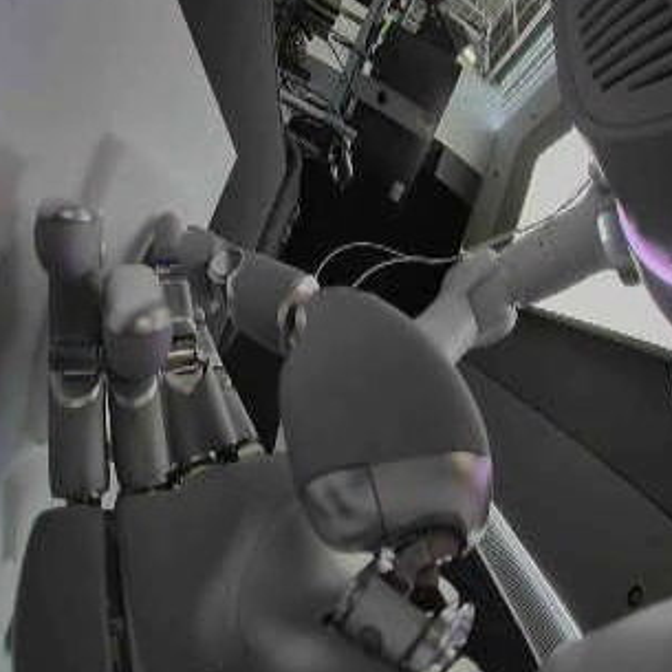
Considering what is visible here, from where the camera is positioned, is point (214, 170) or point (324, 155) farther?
point (324, 155)

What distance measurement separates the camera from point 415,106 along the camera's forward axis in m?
0.956

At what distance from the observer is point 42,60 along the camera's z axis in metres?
0.034

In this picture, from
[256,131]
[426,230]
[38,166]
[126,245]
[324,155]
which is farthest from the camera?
[426,230]

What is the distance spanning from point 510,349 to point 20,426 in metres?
2.568

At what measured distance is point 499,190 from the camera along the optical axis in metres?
2.697

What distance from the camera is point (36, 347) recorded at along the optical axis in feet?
0.234

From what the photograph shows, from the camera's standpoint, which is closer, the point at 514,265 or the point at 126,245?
the point at 126,245

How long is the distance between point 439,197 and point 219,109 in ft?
9.844

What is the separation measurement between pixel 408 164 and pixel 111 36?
119.3cm

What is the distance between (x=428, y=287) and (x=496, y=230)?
2.570 feet

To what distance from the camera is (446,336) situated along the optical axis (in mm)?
484

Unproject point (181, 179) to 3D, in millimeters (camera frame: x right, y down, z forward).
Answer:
(-88, -72, 145)

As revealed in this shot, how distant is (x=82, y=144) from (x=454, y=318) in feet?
1.705

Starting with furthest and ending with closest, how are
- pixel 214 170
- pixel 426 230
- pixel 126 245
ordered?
1. pixel 426 230
2. pixel 214 170
3. pixel 126 245

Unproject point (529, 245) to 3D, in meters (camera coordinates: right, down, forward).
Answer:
(0.334, -0.109, 0.450)

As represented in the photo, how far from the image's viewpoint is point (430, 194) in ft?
8.982

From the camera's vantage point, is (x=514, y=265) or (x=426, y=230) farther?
(x=426, y=230)

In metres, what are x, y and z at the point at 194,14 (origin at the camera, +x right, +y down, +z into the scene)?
(-0.057, -0.115, 0.088)

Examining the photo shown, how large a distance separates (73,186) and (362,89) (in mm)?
1153

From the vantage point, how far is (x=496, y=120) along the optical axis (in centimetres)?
292.8

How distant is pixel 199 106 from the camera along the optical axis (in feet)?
0.419

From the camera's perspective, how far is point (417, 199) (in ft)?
8.815
